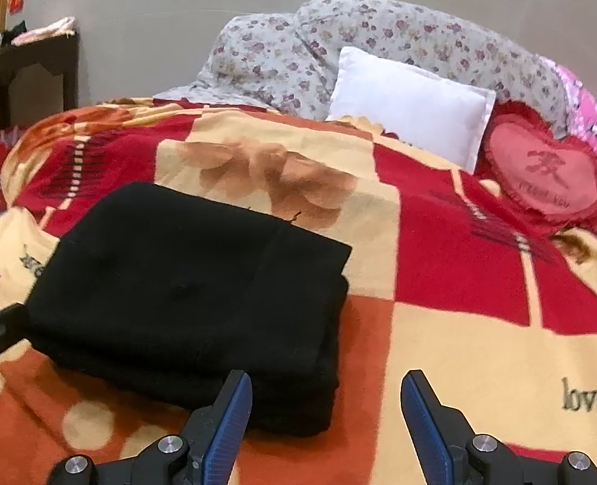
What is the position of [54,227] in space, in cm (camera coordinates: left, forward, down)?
(27.0, 30.1, -2.8)

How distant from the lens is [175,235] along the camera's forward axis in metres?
0.217

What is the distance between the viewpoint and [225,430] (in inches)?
3.14

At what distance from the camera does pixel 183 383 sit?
0.150 m

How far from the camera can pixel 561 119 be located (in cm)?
73.4

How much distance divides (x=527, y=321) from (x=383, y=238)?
14.7 centimetres

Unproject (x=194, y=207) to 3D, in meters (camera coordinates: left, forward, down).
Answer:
(0.073, 0.231, -0.026)

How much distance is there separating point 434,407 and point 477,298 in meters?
0.198

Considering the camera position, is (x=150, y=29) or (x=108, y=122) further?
(x=150, y=29)

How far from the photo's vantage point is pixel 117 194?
0.233 meters

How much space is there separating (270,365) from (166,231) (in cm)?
12.0

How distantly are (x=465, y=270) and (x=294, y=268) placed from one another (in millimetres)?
153

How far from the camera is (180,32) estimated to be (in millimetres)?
1143

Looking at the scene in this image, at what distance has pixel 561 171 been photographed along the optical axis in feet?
2.116

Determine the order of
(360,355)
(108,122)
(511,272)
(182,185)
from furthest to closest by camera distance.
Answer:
(108,122)
(182,185)
(511,272)
(360,355)

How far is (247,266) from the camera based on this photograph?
0.213 meters

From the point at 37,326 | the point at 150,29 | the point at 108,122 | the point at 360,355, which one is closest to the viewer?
the point at 37,326

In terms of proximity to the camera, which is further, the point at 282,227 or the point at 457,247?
the point at 457,247

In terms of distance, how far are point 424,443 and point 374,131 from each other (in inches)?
26.89

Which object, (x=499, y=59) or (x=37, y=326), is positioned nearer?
(x=37, y=326)

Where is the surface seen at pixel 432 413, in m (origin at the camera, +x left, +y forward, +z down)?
(-0.038, 0.080, 0.047)

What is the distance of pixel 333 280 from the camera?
0.216m
